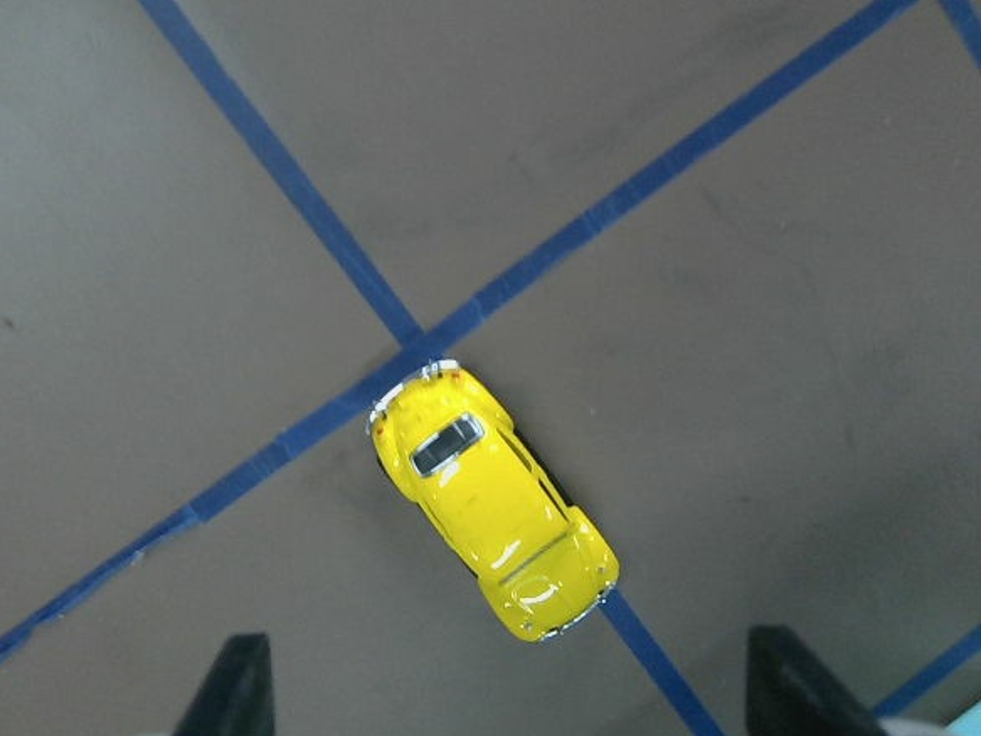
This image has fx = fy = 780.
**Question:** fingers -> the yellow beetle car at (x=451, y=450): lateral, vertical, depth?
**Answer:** left by 11 millimeters, up by 21 millimeters, forward by 103 millimeters

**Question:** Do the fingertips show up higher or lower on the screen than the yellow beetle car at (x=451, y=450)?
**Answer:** lower

